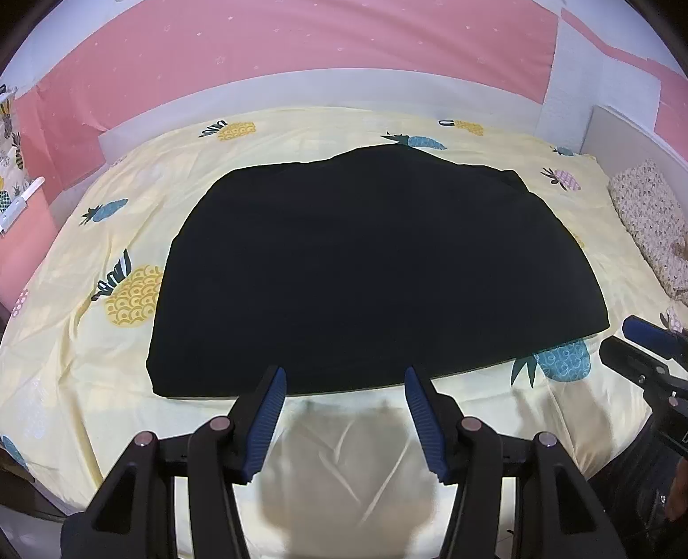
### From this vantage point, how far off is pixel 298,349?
Roughly 22.1 cm.

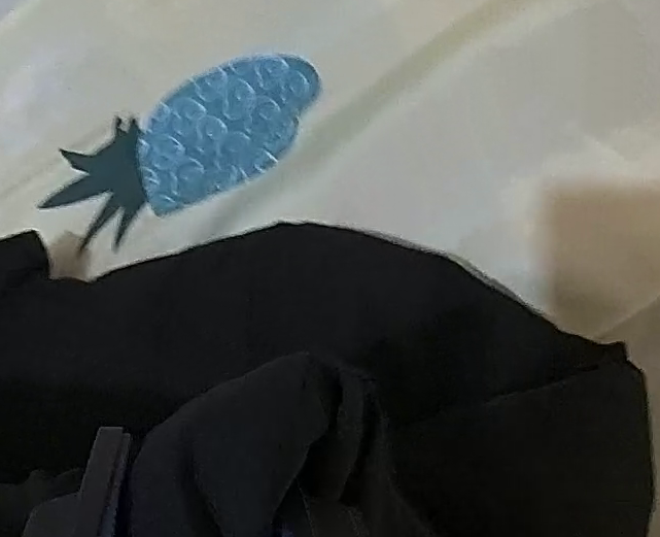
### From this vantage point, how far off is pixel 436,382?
Roughly 19.1 cm.

